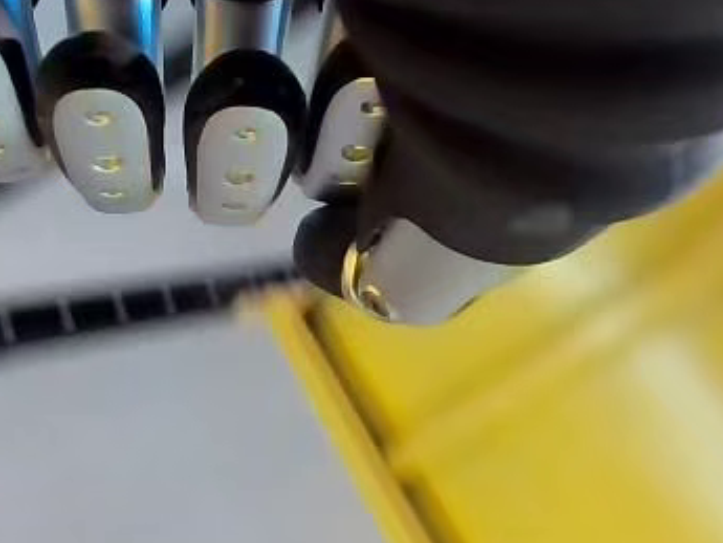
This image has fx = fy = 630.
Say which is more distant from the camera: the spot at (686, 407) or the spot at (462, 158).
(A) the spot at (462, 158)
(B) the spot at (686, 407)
(B)
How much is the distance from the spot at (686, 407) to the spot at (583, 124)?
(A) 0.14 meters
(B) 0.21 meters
(B)
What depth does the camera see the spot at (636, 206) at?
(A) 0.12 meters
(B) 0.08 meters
(B)
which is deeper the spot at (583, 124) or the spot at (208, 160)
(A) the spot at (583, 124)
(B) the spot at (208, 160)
(B)
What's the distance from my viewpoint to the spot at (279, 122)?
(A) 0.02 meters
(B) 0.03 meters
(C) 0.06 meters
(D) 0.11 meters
(D)
